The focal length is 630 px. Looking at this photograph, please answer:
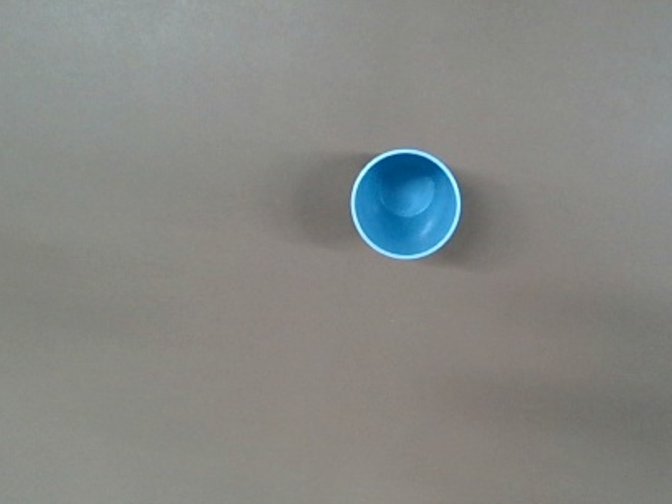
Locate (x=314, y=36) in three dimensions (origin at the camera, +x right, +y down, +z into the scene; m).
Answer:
(-0.016, -0.175, 0.529)

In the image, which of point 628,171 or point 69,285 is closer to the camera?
point 628,171

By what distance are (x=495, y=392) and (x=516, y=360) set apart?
0.123 ft

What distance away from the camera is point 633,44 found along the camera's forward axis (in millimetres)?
499

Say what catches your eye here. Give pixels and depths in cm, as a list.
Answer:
- cup (407, 205): 54.3 cm

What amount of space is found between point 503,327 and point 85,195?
392mm

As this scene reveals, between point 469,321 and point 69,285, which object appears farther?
point 69,285

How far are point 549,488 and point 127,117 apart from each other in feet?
1.70

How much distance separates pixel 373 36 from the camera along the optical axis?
0.52 metres

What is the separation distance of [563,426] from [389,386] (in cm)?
17.1

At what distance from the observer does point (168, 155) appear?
22.20 inches

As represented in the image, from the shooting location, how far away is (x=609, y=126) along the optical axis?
1.688 ft

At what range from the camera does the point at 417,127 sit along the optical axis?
1.754ft

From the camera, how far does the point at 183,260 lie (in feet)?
1.91

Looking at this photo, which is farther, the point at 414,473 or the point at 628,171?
the point at 414,473

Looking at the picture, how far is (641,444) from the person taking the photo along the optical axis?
22.31 inches

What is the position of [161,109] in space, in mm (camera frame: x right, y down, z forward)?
(-146, -120, 556)

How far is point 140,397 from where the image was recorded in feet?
2.03
